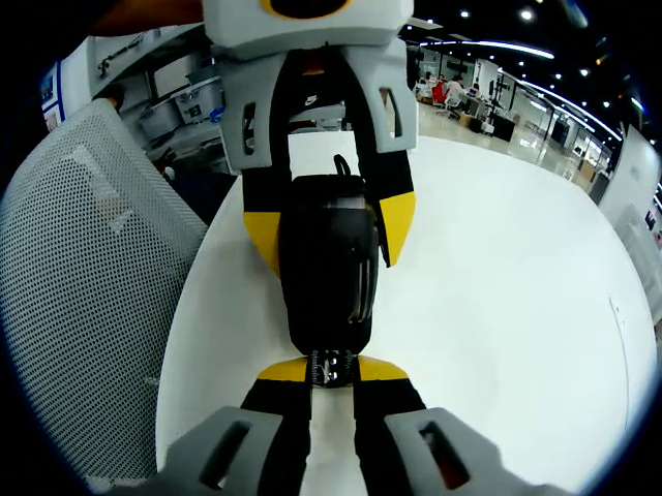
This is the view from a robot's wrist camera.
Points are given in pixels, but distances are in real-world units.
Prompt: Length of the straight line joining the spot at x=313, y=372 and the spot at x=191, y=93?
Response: 131.6 cm

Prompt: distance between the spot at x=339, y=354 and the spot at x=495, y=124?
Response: 501.9 cm

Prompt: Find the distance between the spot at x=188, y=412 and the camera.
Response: 9.2 cm

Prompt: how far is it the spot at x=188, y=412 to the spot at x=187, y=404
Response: 0.6 cm

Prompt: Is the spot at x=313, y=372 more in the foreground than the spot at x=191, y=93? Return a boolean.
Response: True

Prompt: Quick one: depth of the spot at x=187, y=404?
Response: 9.6 cm

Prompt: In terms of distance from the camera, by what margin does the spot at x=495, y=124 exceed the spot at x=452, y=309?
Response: 273.7 cm

